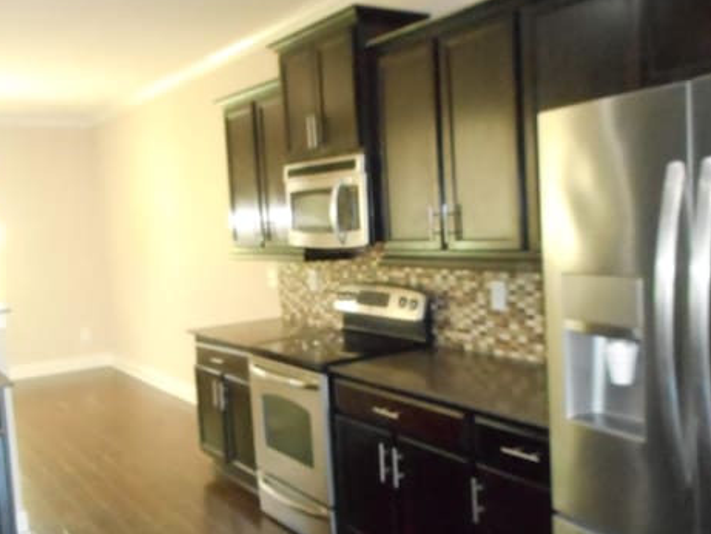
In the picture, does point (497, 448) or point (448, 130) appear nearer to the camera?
point (497, 448)

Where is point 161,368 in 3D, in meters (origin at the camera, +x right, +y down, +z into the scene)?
(-1.83, 0.96, 6.96)

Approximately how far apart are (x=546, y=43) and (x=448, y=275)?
1.28m

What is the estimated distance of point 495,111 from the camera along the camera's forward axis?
2576 mm

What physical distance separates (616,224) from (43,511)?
3.70 meters

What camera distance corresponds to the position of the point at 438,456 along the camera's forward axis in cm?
259

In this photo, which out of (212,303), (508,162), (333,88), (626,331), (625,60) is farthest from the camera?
(212,303)

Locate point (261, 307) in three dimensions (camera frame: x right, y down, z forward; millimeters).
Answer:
(-657, 288, 5142)

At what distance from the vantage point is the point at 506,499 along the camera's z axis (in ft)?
7.55

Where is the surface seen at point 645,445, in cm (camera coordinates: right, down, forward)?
(67, 41, 163)

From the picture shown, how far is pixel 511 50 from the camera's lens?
2498 millimetres

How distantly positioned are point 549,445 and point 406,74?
1.65 meters

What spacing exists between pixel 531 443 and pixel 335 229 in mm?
1486

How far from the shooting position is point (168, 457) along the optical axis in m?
4.88

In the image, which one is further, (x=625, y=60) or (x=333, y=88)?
(x=333, y=88)

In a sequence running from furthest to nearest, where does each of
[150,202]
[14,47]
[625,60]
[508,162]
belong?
[150,202] > [14,47] > [508,162] > [625,60]

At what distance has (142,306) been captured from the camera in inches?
289

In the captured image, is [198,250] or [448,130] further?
[198,250]

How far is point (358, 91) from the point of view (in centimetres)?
323

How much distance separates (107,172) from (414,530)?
620cm

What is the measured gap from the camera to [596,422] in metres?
1.81

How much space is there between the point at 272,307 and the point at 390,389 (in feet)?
7.64

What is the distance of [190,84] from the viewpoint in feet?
19.3
